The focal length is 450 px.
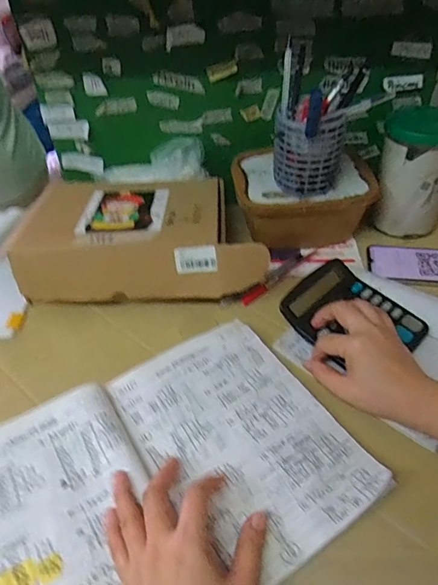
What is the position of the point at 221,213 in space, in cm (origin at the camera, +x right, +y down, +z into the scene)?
(0.3, -10.9, 61.7)

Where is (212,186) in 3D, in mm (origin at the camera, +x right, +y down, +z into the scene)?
(-10, -156, 660)

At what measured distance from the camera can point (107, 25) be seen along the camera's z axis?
0.622 metres

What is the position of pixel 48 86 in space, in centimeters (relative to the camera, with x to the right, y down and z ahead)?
(-26.0, -31.4, 68.1)

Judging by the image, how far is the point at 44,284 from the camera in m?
0.566

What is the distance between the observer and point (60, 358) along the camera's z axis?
0.538m

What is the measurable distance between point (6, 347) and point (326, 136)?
0.470m

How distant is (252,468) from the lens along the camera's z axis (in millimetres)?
417

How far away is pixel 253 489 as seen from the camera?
40.3cm

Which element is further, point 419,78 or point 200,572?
point 419,78

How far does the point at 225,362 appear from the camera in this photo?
1.640ft

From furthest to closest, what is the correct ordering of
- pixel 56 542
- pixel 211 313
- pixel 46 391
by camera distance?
pixel 211 313 > pixel 46 391 > pixel 56 542

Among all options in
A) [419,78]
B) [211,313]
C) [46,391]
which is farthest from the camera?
[419,78]

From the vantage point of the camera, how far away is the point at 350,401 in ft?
1.478

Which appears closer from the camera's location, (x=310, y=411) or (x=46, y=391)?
(x=310, y=411)

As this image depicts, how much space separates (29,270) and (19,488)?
10.22 inches

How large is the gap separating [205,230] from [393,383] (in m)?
0.281

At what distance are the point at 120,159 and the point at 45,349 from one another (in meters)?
0.364

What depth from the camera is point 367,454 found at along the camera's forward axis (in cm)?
42.0

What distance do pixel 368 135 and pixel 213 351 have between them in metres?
0.444

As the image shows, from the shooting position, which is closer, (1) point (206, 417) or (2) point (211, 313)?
(1) point (206, 417)

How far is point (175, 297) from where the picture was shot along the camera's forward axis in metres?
0.566

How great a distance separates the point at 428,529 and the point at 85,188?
60.5 centimetres
